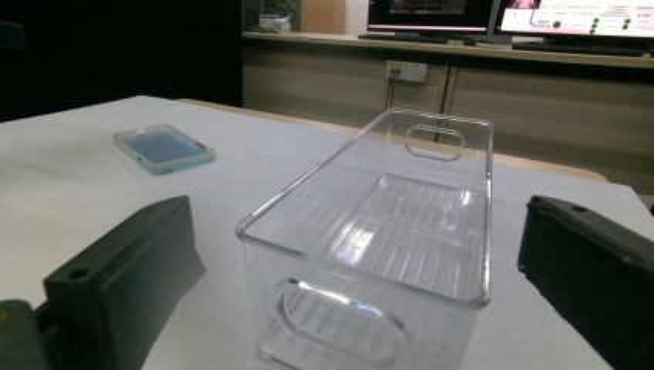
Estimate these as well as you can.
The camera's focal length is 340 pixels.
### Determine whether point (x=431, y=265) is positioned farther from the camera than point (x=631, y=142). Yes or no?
No.

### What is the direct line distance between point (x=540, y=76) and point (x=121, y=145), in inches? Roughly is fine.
57 inches.

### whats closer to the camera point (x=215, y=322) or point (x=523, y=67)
Point (x=215, y=322).

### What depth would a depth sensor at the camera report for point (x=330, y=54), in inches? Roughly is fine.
58 inches.

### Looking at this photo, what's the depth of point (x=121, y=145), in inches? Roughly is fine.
16 inches.

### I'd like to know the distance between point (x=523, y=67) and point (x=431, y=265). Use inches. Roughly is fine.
39 inches.

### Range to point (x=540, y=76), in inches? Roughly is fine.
51 inches.

